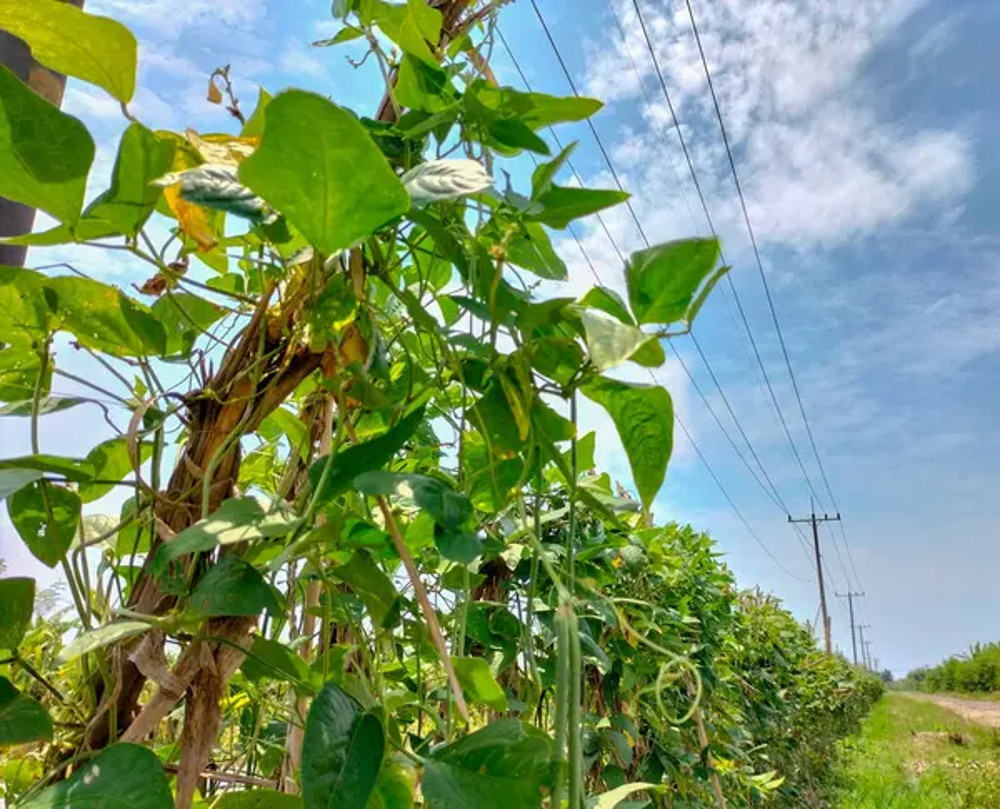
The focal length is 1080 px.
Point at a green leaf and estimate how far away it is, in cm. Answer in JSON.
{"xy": [324, 172], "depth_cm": 62.2}
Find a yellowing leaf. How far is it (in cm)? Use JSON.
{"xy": [190, 219], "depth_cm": 80.9}
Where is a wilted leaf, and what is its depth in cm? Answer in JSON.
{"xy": [219, 190], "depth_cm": 66.0}
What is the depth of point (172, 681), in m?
0.762
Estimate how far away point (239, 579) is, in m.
0.725
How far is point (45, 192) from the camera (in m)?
0.707
